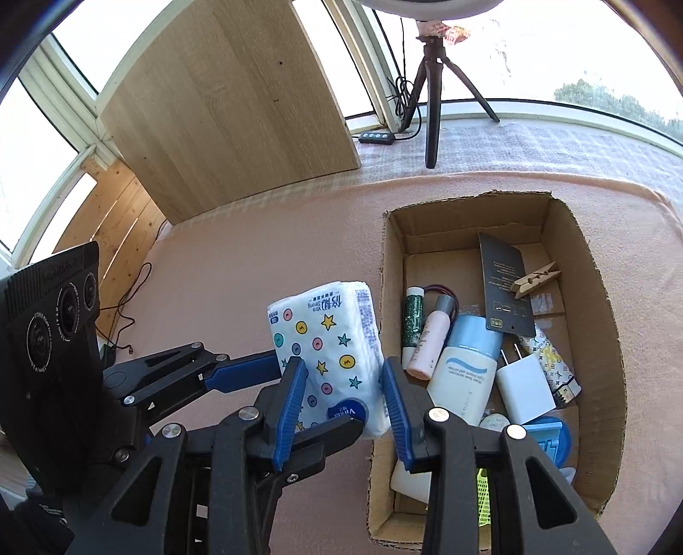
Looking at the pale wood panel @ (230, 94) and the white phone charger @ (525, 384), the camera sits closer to the white phone charger.
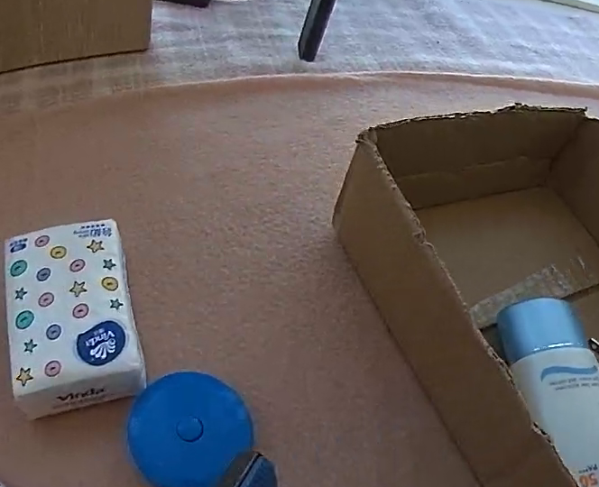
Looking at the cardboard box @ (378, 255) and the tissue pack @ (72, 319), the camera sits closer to the tissue pack.
